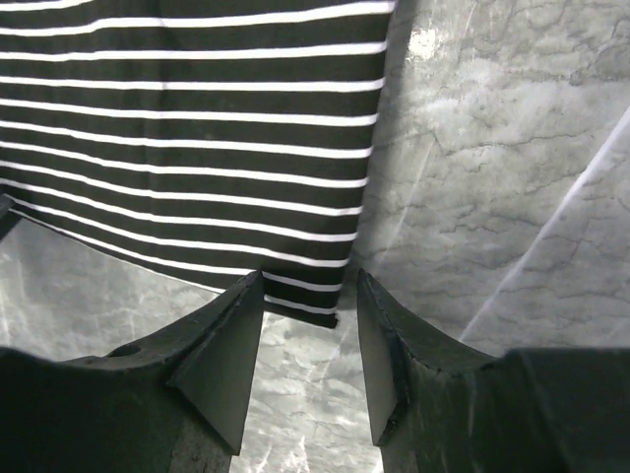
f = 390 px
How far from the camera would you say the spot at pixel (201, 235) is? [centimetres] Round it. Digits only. 16
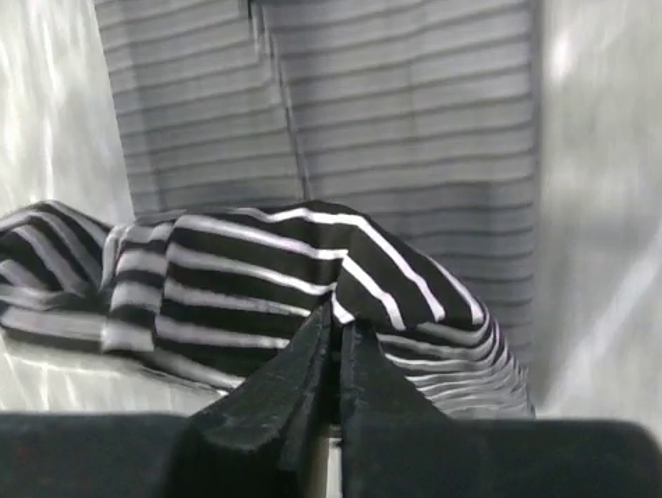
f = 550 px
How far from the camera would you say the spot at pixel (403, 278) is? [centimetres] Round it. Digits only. 16
